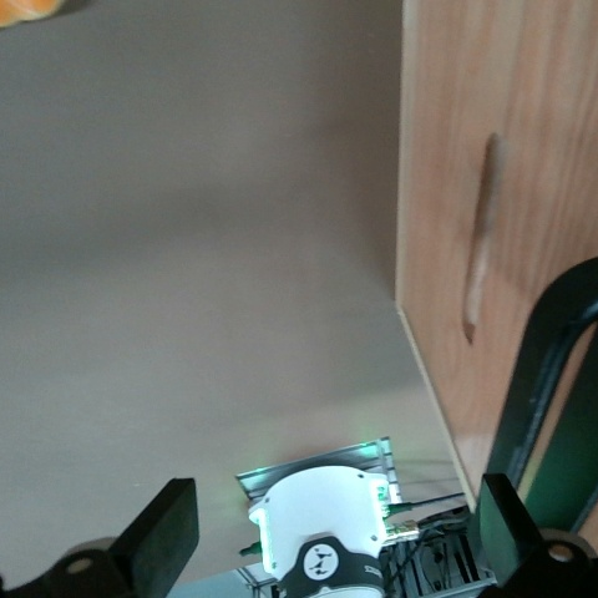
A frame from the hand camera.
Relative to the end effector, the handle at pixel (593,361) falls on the right.
